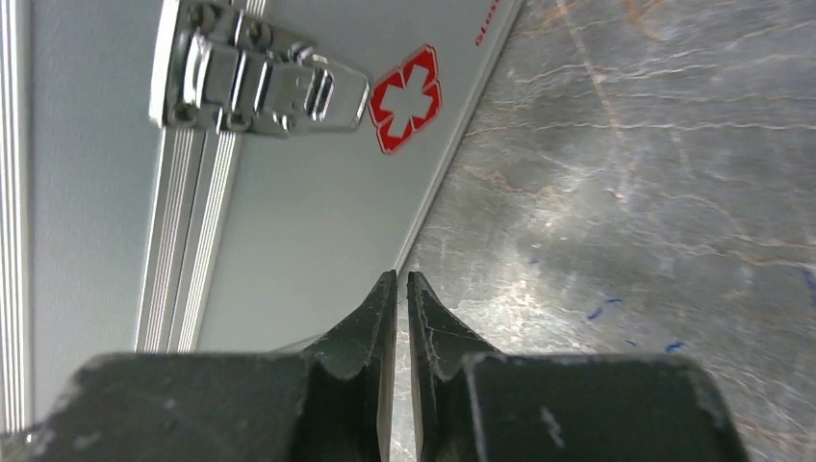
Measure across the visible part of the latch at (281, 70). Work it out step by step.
Real size ≈ 5.8 cm
Endpoints: (154, 60), (370, 78)
Apparent size = √((370 - 154)² + (78 - 60)²) = 217 px
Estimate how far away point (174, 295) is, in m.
0.128
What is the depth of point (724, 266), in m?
0.136
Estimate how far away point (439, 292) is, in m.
0.211
